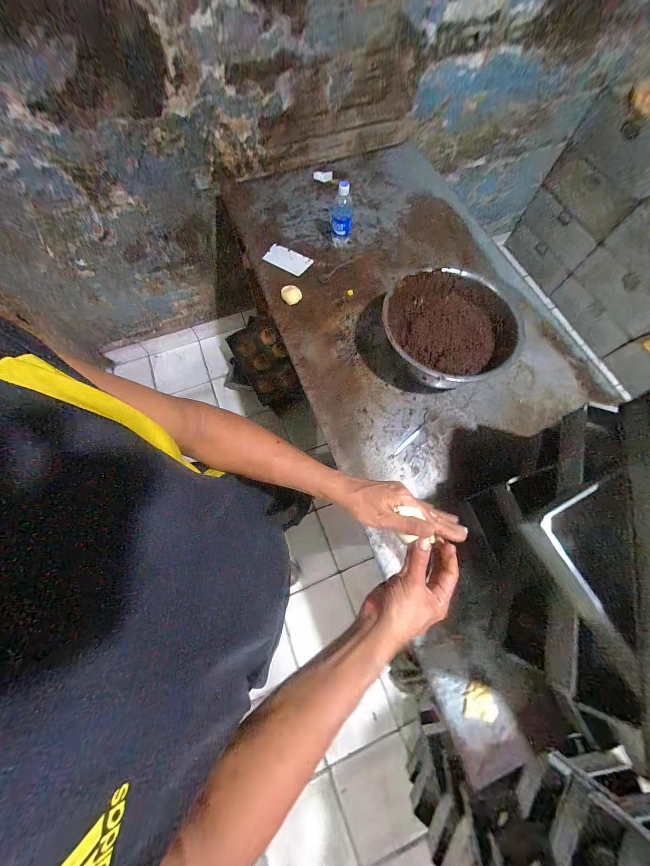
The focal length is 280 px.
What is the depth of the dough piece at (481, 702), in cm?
53.9
